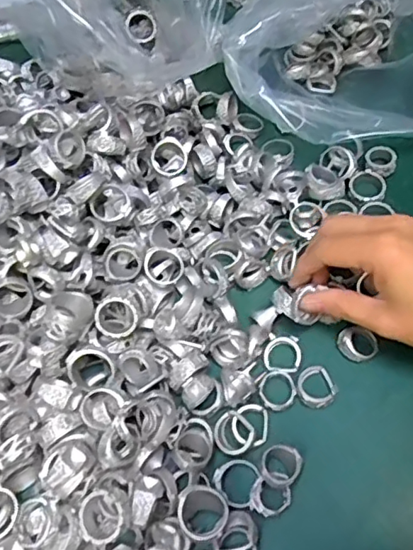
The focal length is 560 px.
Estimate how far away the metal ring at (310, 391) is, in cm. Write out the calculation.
Endpoints: (316, 365), (316, 409)
Physical span ≈ 2.7 cm
Span in the image = 409 − 365 = 44 px
Depth = focal length × physical span / span in the image = 560 × 2.7 / 44 = 34.4 cm
